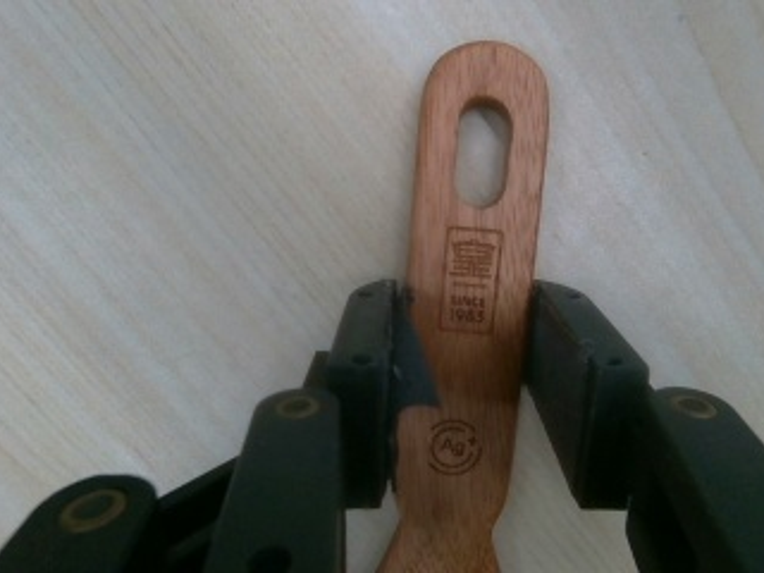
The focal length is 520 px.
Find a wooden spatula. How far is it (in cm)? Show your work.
Pixel: (469, 244)
Endpoints: (411, 304), (525, 315)
Size in the image = √((525 − 411)² + (315 − 304)²) = 115 px
Real size ≈ 1.9 cm
Distance = focal length × real size / size in the image = 520 × 1.9 / 115 = 8.6 cm
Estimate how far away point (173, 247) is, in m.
0.11
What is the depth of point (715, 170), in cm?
10.8
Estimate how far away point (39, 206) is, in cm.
10.8
